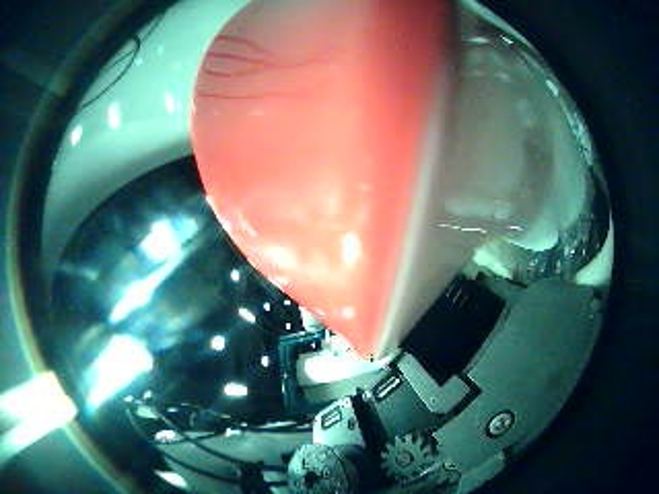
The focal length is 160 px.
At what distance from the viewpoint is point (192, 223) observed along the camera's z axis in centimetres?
265.2

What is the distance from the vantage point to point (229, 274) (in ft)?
11.061

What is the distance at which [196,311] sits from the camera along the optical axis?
2.320 meters
